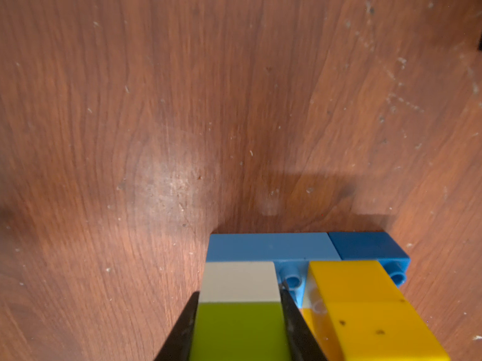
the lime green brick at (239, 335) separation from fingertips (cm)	2.7
